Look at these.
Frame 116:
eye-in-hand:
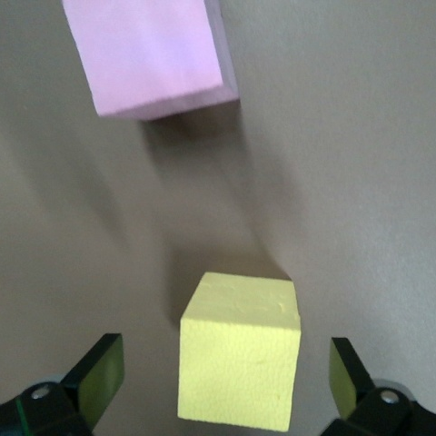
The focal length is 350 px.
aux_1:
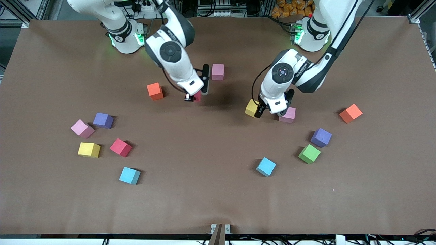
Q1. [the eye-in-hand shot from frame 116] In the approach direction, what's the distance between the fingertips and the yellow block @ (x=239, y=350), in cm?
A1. 0.8

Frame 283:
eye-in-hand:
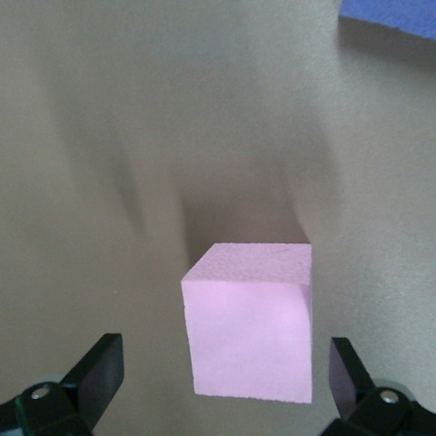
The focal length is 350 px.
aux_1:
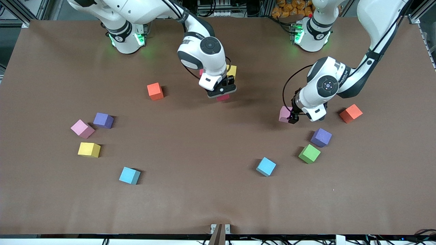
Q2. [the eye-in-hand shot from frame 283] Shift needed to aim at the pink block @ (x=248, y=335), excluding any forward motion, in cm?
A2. 1.0 right; 0.9 up

